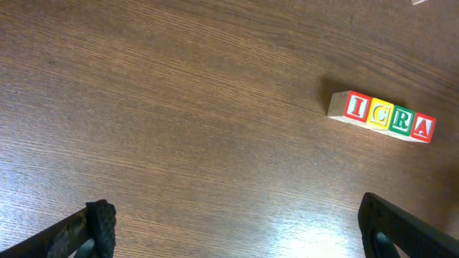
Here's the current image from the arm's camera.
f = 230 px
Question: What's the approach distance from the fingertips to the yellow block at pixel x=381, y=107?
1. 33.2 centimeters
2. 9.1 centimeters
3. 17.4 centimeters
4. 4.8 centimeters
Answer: 3.

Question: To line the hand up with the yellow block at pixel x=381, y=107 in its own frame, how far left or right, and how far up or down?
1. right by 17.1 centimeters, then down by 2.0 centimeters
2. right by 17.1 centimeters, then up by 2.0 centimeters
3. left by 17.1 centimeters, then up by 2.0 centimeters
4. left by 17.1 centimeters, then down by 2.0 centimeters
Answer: 1.

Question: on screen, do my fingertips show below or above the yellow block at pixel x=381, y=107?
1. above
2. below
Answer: 2.

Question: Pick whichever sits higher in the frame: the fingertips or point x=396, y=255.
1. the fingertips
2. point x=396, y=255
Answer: 1.

